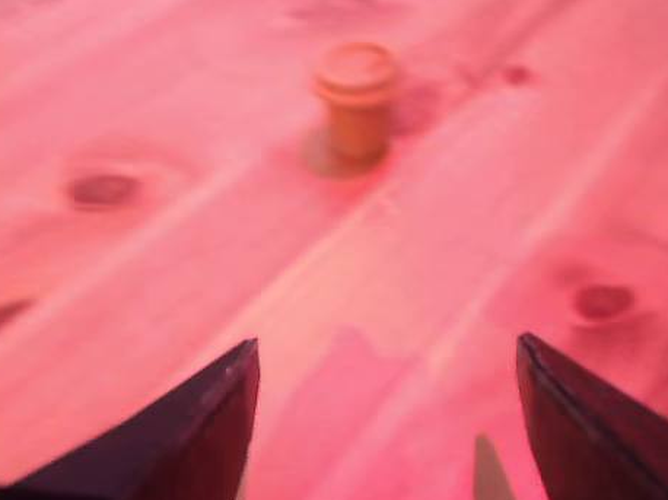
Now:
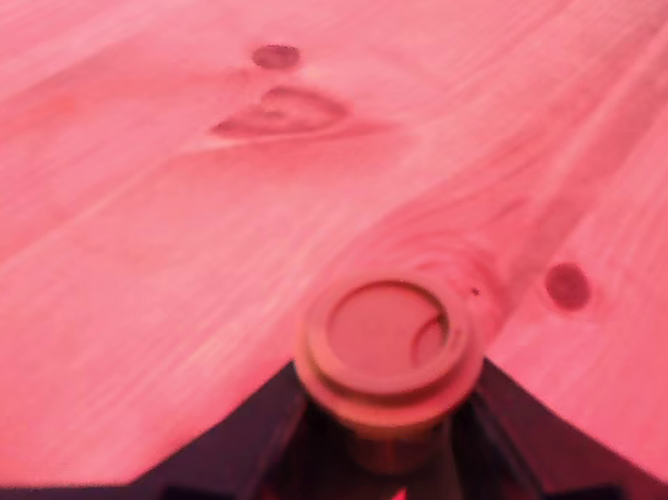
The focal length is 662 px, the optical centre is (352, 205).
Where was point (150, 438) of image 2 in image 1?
[266, 148]
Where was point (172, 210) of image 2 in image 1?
[266, 55]
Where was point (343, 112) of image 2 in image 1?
[370, 1]
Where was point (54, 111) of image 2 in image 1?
[190, 15]
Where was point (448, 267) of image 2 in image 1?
[438, 69]
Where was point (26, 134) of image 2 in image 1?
[176, 27]
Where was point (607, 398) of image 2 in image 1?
[534, 120]
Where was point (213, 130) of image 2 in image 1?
[287, 16]
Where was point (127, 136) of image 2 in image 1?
[235, 23]
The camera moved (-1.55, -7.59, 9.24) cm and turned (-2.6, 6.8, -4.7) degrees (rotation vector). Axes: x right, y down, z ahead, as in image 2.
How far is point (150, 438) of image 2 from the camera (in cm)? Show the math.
Match in image 1: (266, 148)
Lens distortion: small
Corrected for the turn = (266, 148) rotated by (2.6, -6.8, 4.7) degrees = (190, 106)
Shift in y = 106 − 438 = -332 px
Pixels from centre = 106 − 205 = -99 px
Depth = (focal length × move down − pixels from centre × move ahead) / shift = (662 × (-7.59) − (-99) × 9.24) / (-332) = (-5024.58 − (-914.76)) / (-332) = -4109.82 / (-332) = 12.4 cm
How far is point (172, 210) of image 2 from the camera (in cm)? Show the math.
Match in image 1: (266, 55)
Lens distortion: small
Corrected for the turn = (266, 55) rotated by (2.6, -6.8, 4.7) degrees = (197, 9)
Shift in y = 9 − 210 = -201 px
Pixels from centre = 9 − 205 = -196 px
Depth = (focal length × move down − pixels from centre × move ahead) / shift = (662 × (-7.59) − (-196) × 9.24) / (-201) = (-5024.58 − (-1811.04)) / (-201) = -3213.54 / (-201) = 16.0 cm
